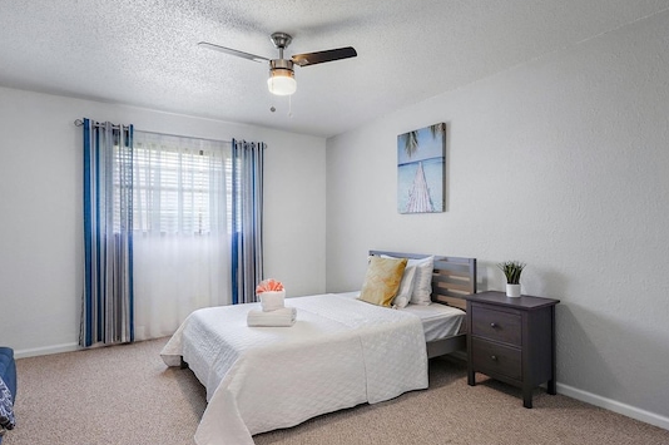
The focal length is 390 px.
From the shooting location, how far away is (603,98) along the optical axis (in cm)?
266

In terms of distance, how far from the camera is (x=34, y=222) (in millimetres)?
4089

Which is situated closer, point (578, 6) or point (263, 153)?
point (578, 6)

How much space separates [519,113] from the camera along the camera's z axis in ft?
10.5

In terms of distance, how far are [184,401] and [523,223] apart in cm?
295

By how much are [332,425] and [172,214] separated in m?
3.21

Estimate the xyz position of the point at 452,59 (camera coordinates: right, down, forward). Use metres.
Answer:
(0.95, -1.30, 3.13)

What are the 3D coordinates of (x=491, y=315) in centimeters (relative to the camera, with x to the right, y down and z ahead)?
(119, 70, 291)

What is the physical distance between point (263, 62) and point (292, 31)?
530 millimetres

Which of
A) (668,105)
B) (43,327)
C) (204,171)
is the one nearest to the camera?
(668,105)

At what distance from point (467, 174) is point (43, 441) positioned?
3654mm

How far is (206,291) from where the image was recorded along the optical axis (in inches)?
194

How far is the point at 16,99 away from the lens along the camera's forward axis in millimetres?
4024

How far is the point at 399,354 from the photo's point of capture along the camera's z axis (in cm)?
294

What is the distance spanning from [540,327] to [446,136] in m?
1.97

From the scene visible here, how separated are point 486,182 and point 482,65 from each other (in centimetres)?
98

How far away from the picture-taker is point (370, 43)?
2.90 meters

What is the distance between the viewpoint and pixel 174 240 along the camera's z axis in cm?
474

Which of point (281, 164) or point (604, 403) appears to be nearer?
point (604, 403)

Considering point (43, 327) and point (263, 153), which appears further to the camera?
point (263, 153)

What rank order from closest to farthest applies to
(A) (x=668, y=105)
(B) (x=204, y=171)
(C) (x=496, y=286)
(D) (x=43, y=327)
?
(A) (x=668, y=105)
(C) (x=496, y=286)
(D) (x=43, y=327)
(B) (x=204, y=171)

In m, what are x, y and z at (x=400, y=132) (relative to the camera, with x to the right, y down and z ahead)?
(0.74, -1.01, 4.41)

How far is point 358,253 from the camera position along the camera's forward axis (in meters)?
5.12
